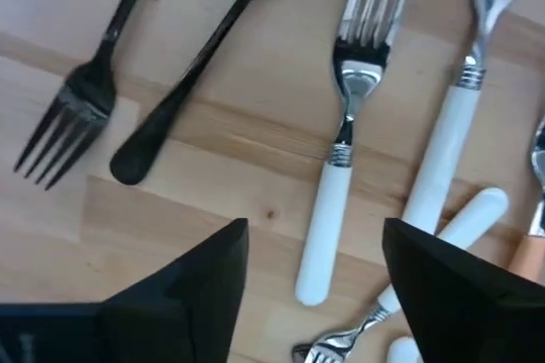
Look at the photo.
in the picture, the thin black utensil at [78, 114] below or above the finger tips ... Above.
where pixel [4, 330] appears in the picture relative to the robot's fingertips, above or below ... Below.
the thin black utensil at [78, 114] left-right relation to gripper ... Left.
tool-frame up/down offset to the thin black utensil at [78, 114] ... 30 millimeters up.
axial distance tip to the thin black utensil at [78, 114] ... 58 millimeters.
